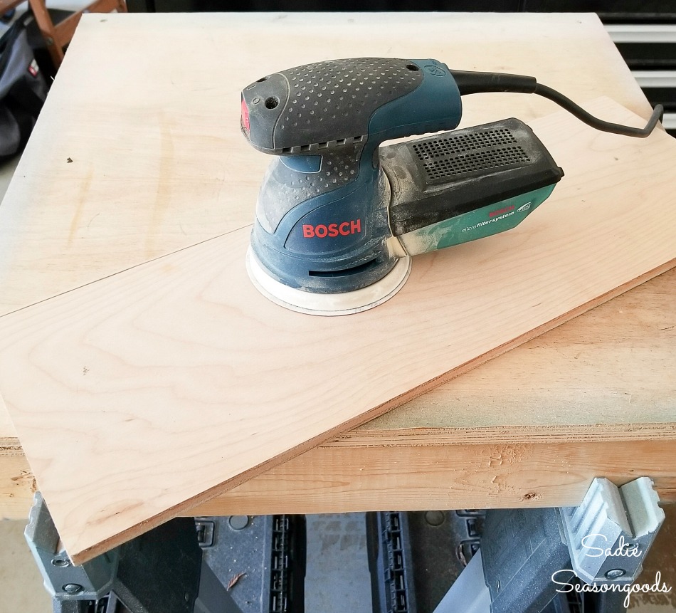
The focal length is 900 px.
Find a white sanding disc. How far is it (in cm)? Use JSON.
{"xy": [329, 300], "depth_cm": 69.2}
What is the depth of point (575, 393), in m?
0.66
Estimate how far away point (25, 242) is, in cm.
74.9
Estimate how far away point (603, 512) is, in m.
0.66
